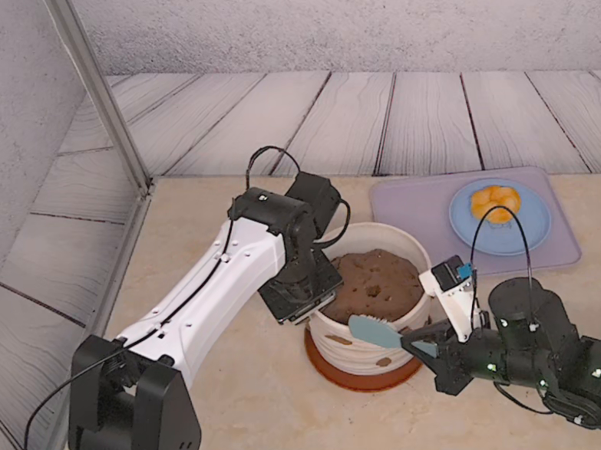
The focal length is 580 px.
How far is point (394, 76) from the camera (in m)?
1.087
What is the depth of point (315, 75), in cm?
108.2
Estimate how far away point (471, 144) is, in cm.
120.8
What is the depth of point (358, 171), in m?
1.260
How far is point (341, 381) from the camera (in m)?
0.917
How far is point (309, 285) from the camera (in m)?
0.725
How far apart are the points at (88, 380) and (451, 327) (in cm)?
36.7
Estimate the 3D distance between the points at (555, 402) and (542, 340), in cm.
6.2
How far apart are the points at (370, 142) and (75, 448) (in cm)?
83.2
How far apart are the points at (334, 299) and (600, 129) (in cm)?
71.0
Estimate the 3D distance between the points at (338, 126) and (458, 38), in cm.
29.5
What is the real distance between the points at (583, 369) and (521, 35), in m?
0.662
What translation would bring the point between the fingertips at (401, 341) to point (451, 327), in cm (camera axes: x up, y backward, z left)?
3.2, 7.8, -5.5
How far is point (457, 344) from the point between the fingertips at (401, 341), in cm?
10.4
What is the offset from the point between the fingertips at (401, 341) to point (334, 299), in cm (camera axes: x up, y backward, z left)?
4.8, -4.4, 8.8
